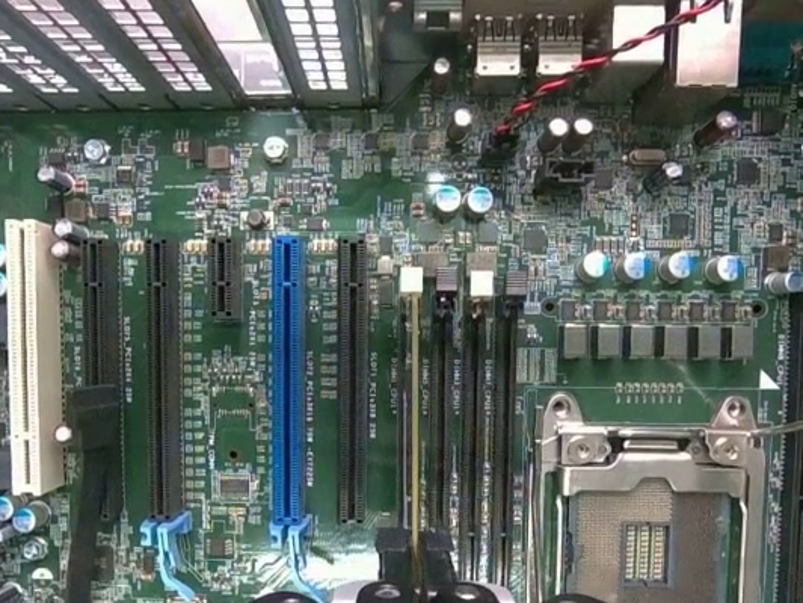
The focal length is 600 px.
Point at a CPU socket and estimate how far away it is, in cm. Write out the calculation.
Position in the image: (643, 546)
Opposite edges: (537, 518), (763, 527)
Apparent span = √((763 - 537)² + (527 - 518)²) = 226 px
Physical span ≈ 7.4 cm
Depth = focal length · physical span / apparent span = 600 · 7.4 / 226 = 19.6 cm
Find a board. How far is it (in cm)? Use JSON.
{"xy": [240, 396], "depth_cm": 19.8}
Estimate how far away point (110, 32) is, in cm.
14.5
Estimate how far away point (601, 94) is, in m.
0.182
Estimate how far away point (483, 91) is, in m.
0.185
